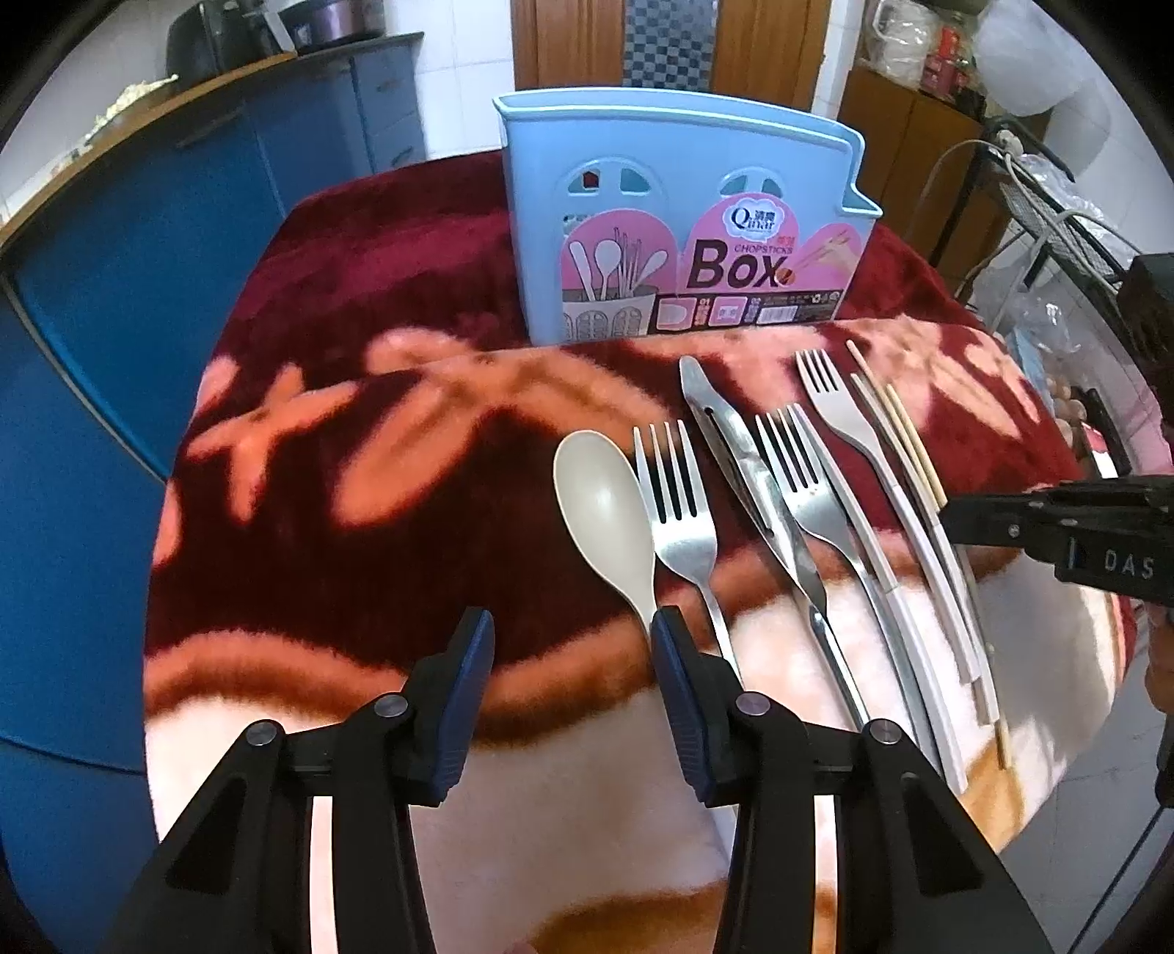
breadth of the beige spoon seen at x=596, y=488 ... 1.0 inches
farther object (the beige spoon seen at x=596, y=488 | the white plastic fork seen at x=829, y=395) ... The white plastic fork
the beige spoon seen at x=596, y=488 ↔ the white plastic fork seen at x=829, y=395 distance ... 4.9 inches
